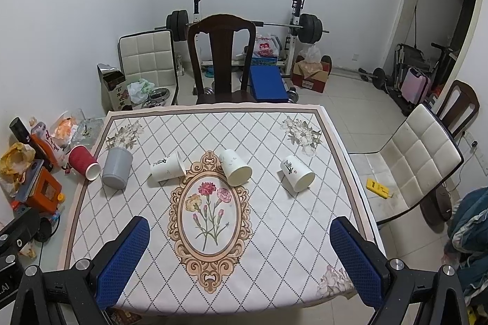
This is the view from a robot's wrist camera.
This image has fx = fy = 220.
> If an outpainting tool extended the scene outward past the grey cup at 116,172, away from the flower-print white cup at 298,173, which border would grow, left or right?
left
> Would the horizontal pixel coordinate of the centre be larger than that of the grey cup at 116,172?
yes
